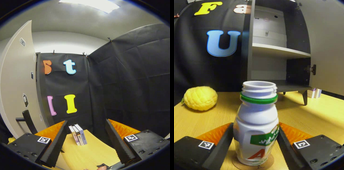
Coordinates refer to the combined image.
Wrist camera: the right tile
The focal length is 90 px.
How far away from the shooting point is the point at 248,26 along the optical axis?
11.77 inches

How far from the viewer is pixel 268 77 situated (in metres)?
0.641

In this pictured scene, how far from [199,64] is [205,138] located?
738 mm

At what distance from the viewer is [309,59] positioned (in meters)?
0.439

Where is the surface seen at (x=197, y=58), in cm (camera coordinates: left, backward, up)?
(51.7, -58.8, 25.4)

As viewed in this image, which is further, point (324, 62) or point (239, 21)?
point (239, 21)

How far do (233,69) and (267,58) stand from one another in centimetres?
31.3

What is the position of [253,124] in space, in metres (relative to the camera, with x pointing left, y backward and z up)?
(0.005, -0.085, -0.047)

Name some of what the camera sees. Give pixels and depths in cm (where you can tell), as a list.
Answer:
- table (320, 113): 37.6 cm
- white bottle (256, 119): 8.5 cm
- round brown coaster (269, 161)
- yellow bumpy fruit (200, 98): 33.3 cm
- dark cabinet (270, 53)

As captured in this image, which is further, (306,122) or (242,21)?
(242,21)

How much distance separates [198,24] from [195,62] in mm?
441

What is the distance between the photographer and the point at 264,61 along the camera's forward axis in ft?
1.986

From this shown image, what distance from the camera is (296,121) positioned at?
332 millimetres

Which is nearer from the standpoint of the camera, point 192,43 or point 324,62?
point 324,62

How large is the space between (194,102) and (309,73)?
0.626 m

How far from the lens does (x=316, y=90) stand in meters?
0.622

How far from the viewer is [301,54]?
0.397 meters

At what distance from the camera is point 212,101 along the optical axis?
38.6 centimetres
